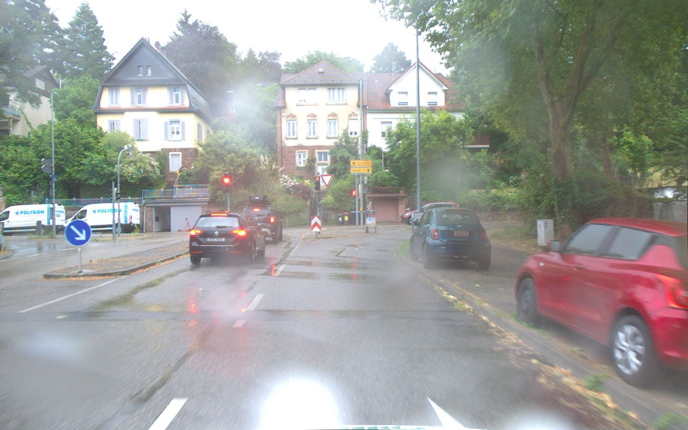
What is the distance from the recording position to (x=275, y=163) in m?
64.0

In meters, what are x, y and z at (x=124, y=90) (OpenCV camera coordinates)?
(-22.88, -11.75, 58.77)

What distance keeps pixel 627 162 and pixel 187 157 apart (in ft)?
141

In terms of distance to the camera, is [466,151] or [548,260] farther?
[466,151]

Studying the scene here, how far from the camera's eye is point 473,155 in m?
56.8

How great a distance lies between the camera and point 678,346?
4747 mm

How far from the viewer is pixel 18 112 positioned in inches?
2267

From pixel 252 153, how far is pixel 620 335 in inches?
1918

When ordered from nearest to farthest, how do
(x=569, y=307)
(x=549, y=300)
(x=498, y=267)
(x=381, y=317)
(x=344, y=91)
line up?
(x=569, y=307) < (x=549, y=300) < (x=381, y=317) < (x=498, y=267) < (x=344, y=91)

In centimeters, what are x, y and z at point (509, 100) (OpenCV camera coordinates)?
(698, -464, 2525)

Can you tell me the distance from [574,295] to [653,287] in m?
1.51

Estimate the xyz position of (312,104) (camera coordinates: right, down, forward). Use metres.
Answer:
(-3.81, -10.50, 59.47)

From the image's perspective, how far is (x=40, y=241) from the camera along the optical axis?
1317 cm

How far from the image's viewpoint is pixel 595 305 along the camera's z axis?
238 inches

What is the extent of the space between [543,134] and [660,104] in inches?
343

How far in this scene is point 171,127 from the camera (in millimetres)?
59024

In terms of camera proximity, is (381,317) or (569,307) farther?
(381,317)

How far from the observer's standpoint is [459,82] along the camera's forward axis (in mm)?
24403

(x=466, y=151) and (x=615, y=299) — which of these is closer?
(x=615, y=299)

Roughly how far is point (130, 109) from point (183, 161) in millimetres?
7224

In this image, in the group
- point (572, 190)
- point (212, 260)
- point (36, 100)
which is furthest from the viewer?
point (36, 100)

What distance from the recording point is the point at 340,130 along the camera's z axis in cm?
5954

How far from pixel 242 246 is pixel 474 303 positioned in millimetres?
7911
